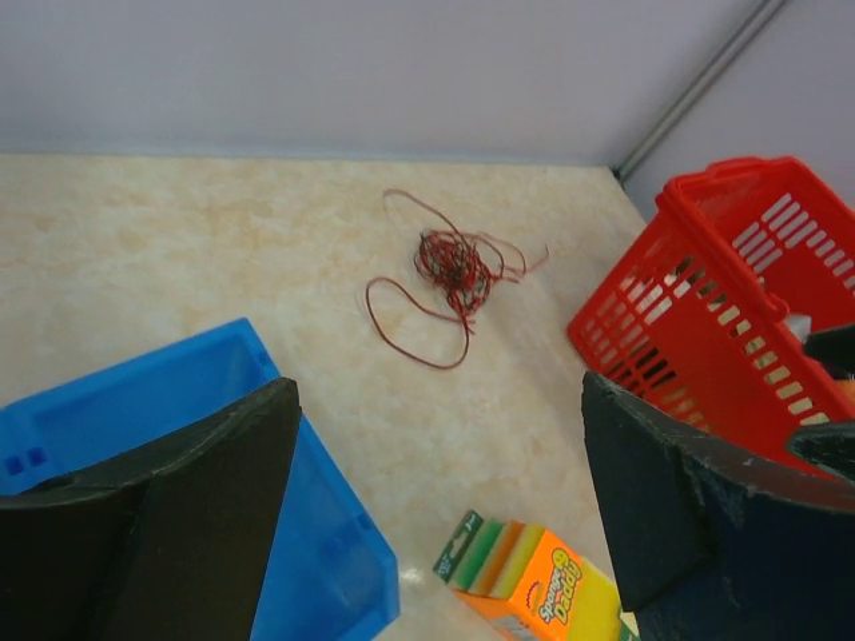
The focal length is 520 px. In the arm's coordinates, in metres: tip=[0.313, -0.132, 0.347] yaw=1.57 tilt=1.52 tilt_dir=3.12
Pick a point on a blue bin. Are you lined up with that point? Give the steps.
Blue bin: pixel (330, 580)
Where the gripper would land if lowered straight down: (278, 586)
Error right in the picture: about 0.039 m
Error up in the picture: about 0.007 m
Picture right, in the arm's axes = (cos(yaw), sin(yaw)) = (cos(1.57), sin(1.57)) = (0.001, 1.000)
Picture up, in the arm's axes = (-sin(yaw), cos(yaw)) = (-1.000, 0.001)
Move = error right * picture right + error up * picture up = 0.039 * (0.001, 1.000) + 0.007 * (-1.000, 0.001) = (-0.007, 0.039) m
New position = tip + move = (0.313, -0.132) + (-0.007, 0.039) = (0.306, -0.093) m
Length of the move = sqrt((-0.007)^2 + 0.039^2) = 0.040 m
Lined up (within 0.02 m)? 0.040 >= 0.02, so no
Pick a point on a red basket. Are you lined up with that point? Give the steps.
Red basket: pixel (731, 286)
Where the gripper would land if lowered straight down: (278, 586)
Error right in the picture: about 0.321 m
Error up in the picture: about 0.229 m
Picture right, in the arm's axes = (cos(yaw), sin(yaw)) = (cos(1.57), sin(1.57)) = (0.001, 1.000)
Picture up, in the arm's axes = (-sin(yaw), cos(yaw)) = (-1.000, 0.001)
Move = error right * picture right + error up * picture up = 0.321 * (0.001, 1.000) + 0.229 * (-1.000, 0.001) = (-0.229, 0.321) m
New position = tip + move = (0.313, -0.132) + (-0.229, 0.321) = (0.084, 0.189) m
Length of the move = sqrt((-0.229)^2 + 0.321^2) = 0.394 m
Lined up (within 0.02 m)? 0.394 >= 0.02, so no
